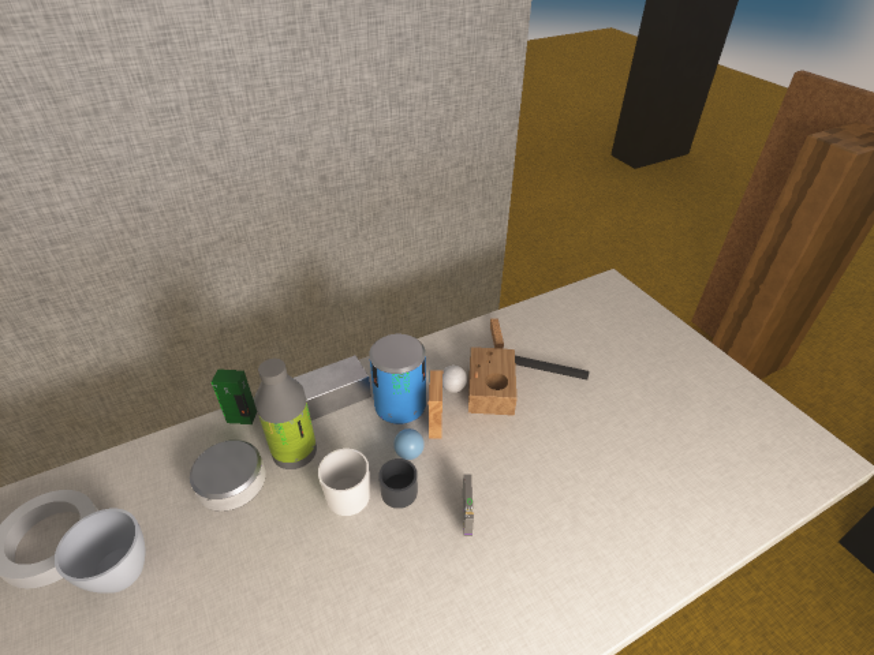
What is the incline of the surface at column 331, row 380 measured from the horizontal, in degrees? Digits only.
0
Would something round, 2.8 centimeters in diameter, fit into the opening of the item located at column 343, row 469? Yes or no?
yes
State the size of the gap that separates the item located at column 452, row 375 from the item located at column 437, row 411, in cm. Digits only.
2.1
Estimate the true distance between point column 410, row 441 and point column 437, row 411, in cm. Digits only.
5.2
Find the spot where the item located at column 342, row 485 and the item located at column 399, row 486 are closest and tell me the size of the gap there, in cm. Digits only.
1.1
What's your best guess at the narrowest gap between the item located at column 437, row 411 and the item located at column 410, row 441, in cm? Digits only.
1.5
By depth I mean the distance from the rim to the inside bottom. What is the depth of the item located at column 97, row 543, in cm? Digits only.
5.7
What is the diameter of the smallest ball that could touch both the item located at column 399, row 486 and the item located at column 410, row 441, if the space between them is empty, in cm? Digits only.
1.6
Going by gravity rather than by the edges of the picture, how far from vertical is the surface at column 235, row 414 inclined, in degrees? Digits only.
0
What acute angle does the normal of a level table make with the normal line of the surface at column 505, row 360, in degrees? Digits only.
0
